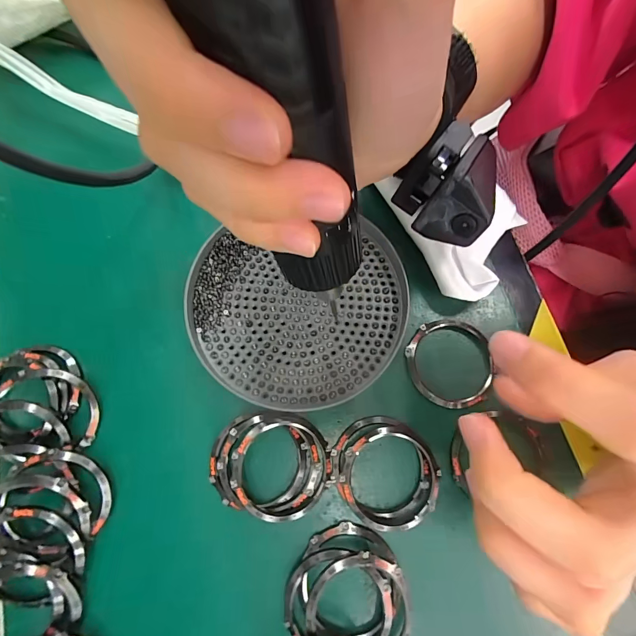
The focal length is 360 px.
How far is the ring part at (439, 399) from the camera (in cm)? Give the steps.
Edge pixels: (449, 319), (450, 409)
Physical size ≈ 4.9 cm
Apparent size = sqrt((450 - 449)^2 + (409 - 319)^2) = 90 px
Distance = focal length * physical size / apparent size = 360 * 4.9 / 90 = 19.6 cm
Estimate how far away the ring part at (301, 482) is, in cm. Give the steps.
Edge pixels: (278, 413), (278, 522)
Physical size ≈ 5.3 cm
Apparent size = 522 - 413 = 109 px
Distance = focal length * physical size / apparent size = 360 * 5.3 / 109 = 17.5 cm
